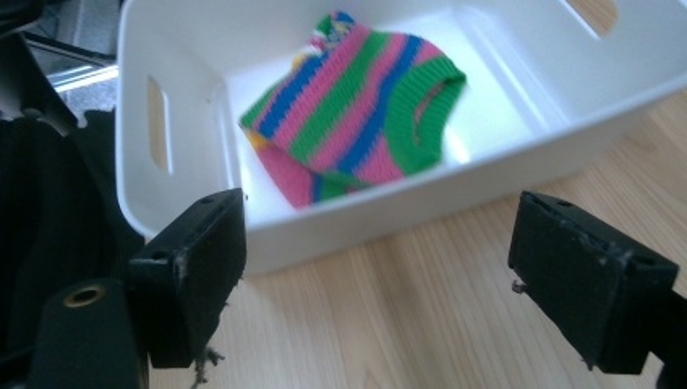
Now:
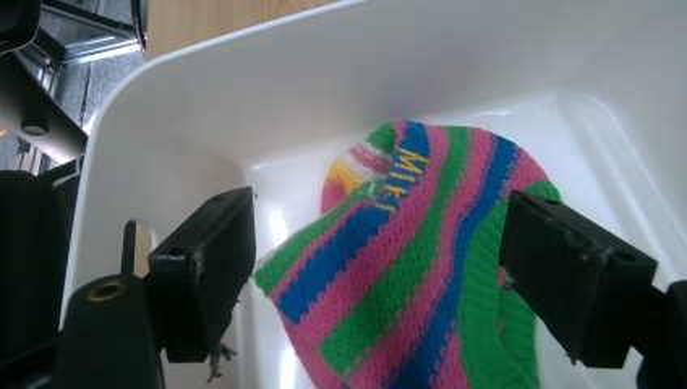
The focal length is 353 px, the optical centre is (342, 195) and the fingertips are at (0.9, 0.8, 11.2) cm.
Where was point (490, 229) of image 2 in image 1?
[405, 83]
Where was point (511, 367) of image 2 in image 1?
[423, 154]
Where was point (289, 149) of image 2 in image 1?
[259, 63]
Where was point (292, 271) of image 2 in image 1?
[267, 106]
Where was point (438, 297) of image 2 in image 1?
[368, 112]
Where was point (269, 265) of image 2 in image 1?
[251, 110]
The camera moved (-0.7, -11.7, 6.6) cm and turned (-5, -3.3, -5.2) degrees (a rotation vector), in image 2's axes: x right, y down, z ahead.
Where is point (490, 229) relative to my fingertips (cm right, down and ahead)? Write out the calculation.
Match in image 1: (405, 83)
Lens distortion: small
Corrected for the turn = (405, 83) rotated by (5, 3.3, 5.2) degrees = (440, 54)
Shift in y = 54 − 229 = -175 px
Pixels from centre = 54 − 195 = -141 px
Depth = (focal length × move down − pixels from centre × move ahead) ÷ shift = (353 × (-11.7) − (-141) × 6.6) ÷ (-175) = (-4130.1 − (-930.6)) ÷ (-175) = -3199.5 ÷ (-175) = 18.3 cm
Right of the camera = (x − centre x) × depth ÷ focal length = (490 − 342) × 18.3 ÷ 353 = 7.7 cm
Down from the camera = (y − centre y) × depth ÷ focal length = (229 − 195) × 18.3 ÷ 353 = 1.8 cm
Offset = (right, down, depth) − fingertips = (7.7, 1.8, 18.3) − (0.9, 0.8, 11.2) = (6.8, 1.0, 7.1) cm
Would closing now pinch that exact spot? no
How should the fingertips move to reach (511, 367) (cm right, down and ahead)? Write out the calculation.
Match in image 1: (423, 154)
Lens distortion: small
Corrected for the turn = (423, 154) rotated by (5, 3.3, 5.2) degrees = (451, 130)
Shift in y = 130 − 367 = -237 px
Pixels from centre = 130 − 195 = -65 px
Depth = (focal length × move down − pixels from centre × move ahead) ÷ shift = (353 × (-11.7) − (-65) × 6.6) ÷ (-237) = (-4130.1 − (-429)) ÷ (-237) = -3701.1 ÷ (-237) = 15.6 cm
Right of the camera ≈ 7.6 cm
Down from the camera ≈ 7.7 cm
Offset = (right, down, depth) − fingertips = (7.6, 7.7, 15.6) − (0.9, 0.8, 11.2) = (6.7, 6.9, 4.4) cm
Would closing now pinch that exact spot? no
